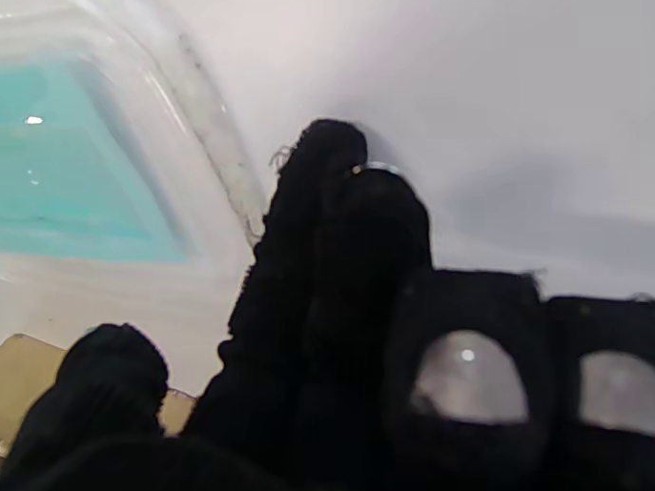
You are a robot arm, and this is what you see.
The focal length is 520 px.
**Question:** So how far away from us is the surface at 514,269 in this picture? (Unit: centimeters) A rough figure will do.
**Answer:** Approximately 13 cm

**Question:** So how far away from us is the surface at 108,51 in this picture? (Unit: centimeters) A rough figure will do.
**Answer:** Approximately 13 cm

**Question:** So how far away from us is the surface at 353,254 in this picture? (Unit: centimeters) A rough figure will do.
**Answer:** Approximately 8 cm

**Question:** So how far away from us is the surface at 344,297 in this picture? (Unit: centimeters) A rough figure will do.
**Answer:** Approximately 8 cm

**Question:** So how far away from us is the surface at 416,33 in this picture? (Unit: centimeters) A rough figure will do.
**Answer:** Approximately 10 cm

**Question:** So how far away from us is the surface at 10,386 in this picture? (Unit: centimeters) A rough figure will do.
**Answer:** Approximately 27 cm

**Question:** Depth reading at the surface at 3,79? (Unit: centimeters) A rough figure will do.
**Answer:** Approximately 15 cm

